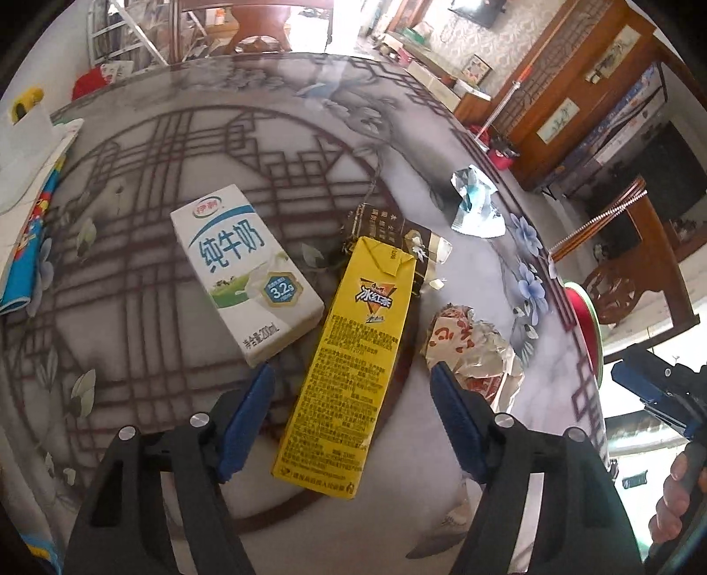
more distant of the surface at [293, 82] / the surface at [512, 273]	The surface at [293, 82].
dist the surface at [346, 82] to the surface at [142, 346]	0.450 m.
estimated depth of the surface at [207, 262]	0.135 m.
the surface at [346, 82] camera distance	0.340 m.
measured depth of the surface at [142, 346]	0.139 m.
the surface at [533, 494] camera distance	0.169 m.
